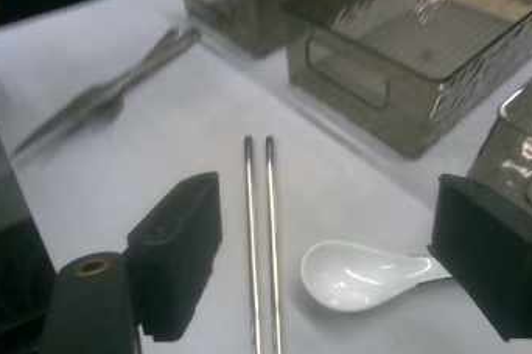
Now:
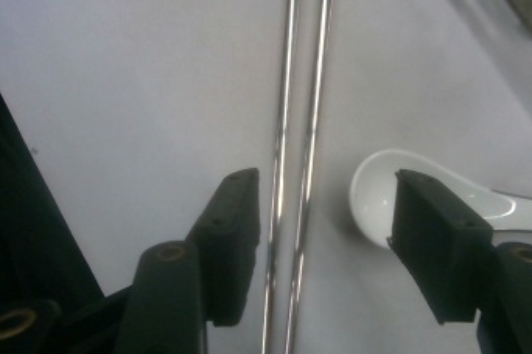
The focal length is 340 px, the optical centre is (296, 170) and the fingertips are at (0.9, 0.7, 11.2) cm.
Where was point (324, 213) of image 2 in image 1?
[291, 301]
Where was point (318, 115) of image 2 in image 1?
[275, 234]
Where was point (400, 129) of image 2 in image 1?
[335, 232]
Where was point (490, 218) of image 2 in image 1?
[411, 275]
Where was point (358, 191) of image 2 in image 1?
[308, 273]
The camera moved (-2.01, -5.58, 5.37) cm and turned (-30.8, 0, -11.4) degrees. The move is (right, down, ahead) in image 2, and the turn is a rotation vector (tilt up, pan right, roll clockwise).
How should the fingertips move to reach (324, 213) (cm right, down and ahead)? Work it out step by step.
Match in image 1: (291, 301)
Lens distortion: small
With the camera's turn undone = (291, 301) rotated by (30.8, 0, 11.4) degrees = (285, 110)
Disparity in y = 110 − 213 = -103 px
Pixels from centre = 110 − 170 = -60 px
Depth = (focal length × move down − pixels from centre × move ahead) / disparity = (340 × (-5.58) − (-60) × 5.37) / (-103) = (-1897.2 − (-322.2)) / (-103) = -1575 / (-103) = 15.3 cm
Right of the camera = (x − centre x) × depth / focal length = (324 − 296) × 15.3 / 340 = 1.3 cm
Down from the camera = (y − centre y) × depth / focal length = (213 − 170) × 15.3 / 340 = 1.9 cm
From the fingertips = (right, down, depth) − fingertips = (1.3, 1.9, 15.3) − (0.9, 0.7, 11.2) = (0.4, 1.2, 4.1) cm
Is that point where the fingertips would close? no
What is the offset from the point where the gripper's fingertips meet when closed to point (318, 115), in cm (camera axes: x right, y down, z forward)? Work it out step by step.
Match in image 1: (275, 234)
Lens distortion: small
With the camera's turn undone = (275, 234) rotated by (30.8, 0, 11.4) degrees = (280, 41)
Disparity in y = 41 − 115 = -74 px
Pixels from centre = 41 − 170 = -129 px
Depth = (focal length × move down − pixels from centre × move ahead) / disparity = (340 × (-5.58) − (-129) × 5.37) / (-74) = (-1897.2 − (-692.73)) / (-74) = -1204.47 / (-74) = 16.3 cm
Right of the camera = (x − centre x) × depth / focal length = (318 − 296) × 16.3 / 340 = 1.1 cm
Down from the camera = (y − centre y) × depth / focal length = (115 − 170) × 16.3 / 340 = -2.6 cm
From the fingertips = (right, down, depth) − fingertips = (1.1, -2.6, 16.3) − (0.9, 0.7, 11.2) = (0.2, -3.3, 5.1) cm
Is that point where the fingertips would close? no
